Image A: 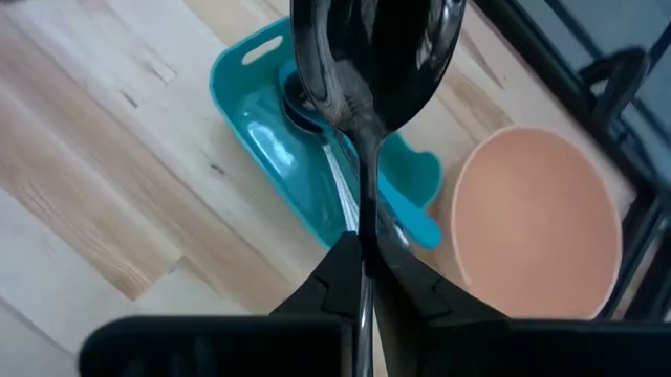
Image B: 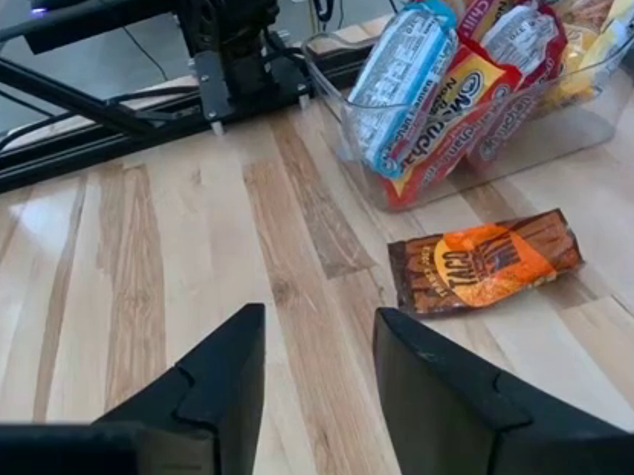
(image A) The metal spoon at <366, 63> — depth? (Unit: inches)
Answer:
3.3 inches.
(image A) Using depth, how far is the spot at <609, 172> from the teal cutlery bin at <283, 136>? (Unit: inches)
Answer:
13.9 inches.
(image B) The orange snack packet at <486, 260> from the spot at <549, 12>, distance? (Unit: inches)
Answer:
7.9 inches.
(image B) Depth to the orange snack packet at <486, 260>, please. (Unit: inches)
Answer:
14.2 inches.
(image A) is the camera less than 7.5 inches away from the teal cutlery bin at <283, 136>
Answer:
No.
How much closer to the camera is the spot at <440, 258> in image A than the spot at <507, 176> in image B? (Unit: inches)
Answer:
8.7 inches.
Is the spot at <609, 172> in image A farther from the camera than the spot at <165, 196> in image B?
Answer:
No.
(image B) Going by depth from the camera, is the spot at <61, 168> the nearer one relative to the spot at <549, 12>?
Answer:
No.
